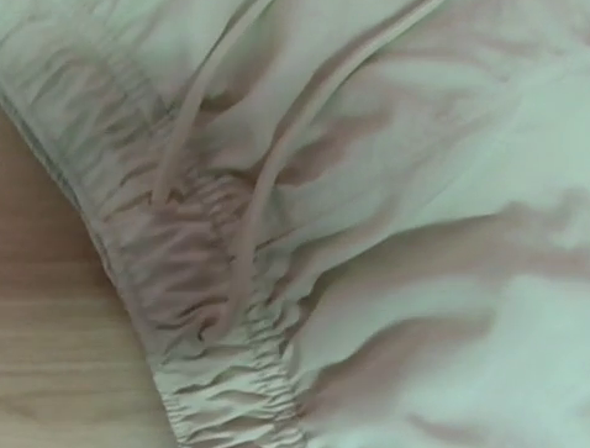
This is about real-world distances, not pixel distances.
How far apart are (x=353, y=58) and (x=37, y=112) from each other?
131 millimetres

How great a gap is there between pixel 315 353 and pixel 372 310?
0.025 meters

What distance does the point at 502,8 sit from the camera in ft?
0.760

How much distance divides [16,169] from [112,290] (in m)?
0.061

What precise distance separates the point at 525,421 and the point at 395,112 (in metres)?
0.135

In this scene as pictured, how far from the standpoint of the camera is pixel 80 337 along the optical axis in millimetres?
176

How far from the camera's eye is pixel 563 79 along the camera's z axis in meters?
0.219

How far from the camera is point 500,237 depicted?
0.211 m

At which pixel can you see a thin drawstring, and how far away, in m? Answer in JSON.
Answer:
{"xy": [310, 103], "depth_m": 0.205}

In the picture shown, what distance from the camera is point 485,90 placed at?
0.205m

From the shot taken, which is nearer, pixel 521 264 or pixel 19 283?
pixel 19 283

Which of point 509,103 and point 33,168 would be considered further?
point 509,103

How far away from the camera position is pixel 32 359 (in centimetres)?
17.0

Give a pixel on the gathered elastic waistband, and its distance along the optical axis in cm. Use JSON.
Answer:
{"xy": [226, 412], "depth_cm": 16.5}

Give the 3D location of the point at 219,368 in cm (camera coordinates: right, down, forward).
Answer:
(-2.6, 4.8, 17.0)

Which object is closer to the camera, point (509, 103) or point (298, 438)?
point (298, 438)

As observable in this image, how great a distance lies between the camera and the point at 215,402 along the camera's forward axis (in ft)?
0.545

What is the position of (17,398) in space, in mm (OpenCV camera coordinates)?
(-107, 64, 166)

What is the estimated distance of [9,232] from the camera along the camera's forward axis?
174mm
